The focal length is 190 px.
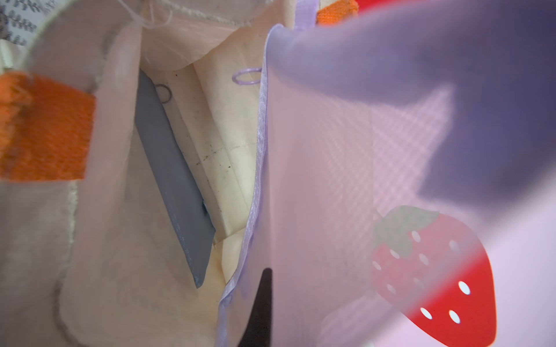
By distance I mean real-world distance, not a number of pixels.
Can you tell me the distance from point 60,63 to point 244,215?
0.32 m

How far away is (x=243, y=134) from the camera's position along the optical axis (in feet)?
1.00

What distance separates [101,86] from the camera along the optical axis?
0.09 metres

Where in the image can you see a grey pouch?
[174,185]

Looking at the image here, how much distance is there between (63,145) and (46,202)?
0.02m

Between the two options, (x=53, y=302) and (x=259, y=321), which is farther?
(x=53, y=302)

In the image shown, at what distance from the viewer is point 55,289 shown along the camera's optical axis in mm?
91

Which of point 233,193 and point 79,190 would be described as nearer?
point 79,190

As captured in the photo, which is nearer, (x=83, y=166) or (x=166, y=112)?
(x=83, y=166)

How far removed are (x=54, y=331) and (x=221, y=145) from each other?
266mm

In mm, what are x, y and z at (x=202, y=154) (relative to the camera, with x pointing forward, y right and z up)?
(310, -115, 23)

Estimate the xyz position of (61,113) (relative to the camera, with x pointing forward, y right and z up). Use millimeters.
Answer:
(76, -83, 21)

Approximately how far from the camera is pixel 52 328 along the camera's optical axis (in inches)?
3.50

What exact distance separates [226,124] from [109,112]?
0.709 ft

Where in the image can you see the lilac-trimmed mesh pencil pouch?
(315,180)

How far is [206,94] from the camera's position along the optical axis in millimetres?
303

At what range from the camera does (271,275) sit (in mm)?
87

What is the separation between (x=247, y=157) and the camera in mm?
323

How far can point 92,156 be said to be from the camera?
0.307ft
